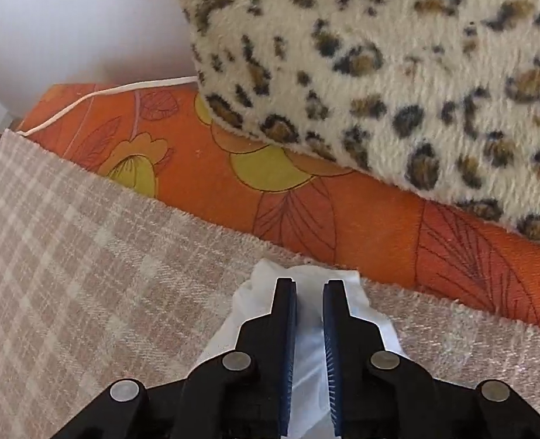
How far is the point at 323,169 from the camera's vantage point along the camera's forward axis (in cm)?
17.4

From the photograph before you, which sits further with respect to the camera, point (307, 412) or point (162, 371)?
point (162, 371)

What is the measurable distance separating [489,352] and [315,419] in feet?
0.223

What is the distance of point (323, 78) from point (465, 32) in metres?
0.058

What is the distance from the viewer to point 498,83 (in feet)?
0.290

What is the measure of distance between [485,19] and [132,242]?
195mm

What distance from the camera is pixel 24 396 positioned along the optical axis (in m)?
0.179

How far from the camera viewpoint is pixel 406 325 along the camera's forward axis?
12.6cm

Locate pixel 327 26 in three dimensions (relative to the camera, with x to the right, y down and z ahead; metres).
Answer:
(0.019, -0.068, 0.114)

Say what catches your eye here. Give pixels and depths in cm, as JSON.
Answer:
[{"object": "leopard-print cushion", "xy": [477, 34], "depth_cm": 8.3}, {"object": "orange floral sheet", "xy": [361, 227], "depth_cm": 15.4}]

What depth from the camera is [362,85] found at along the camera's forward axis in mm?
122

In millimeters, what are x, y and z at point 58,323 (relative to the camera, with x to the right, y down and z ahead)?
(-134, 66, 191)

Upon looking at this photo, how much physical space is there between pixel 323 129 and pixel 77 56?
0.440 metres

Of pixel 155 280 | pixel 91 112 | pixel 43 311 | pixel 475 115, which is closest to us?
pixel 475 115

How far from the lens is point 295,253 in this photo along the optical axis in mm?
161

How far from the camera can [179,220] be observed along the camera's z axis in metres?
0.190

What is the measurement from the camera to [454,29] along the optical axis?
0.086 metres

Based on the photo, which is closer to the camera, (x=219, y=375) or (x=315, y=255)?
(x=219, y=375)
